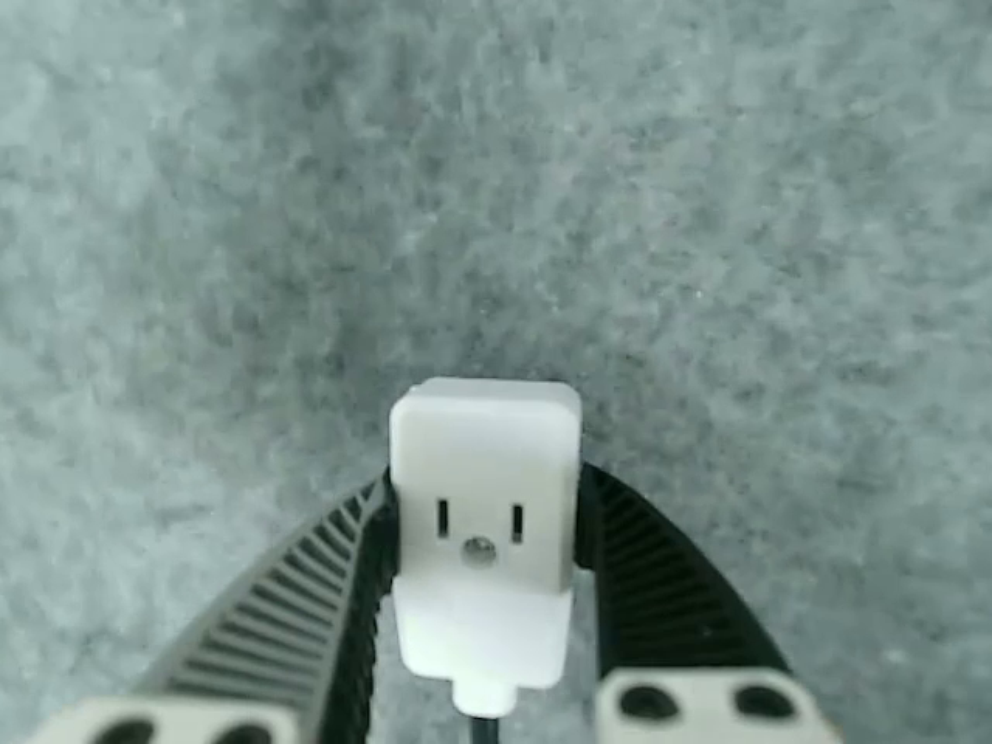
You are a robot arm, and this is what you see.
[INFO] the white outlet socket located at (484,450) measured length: 6.0 centimetres
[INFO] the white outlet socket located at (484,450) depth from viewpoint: 11.2 centimetres
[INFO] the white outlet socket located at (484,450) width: 3.0 centimetres
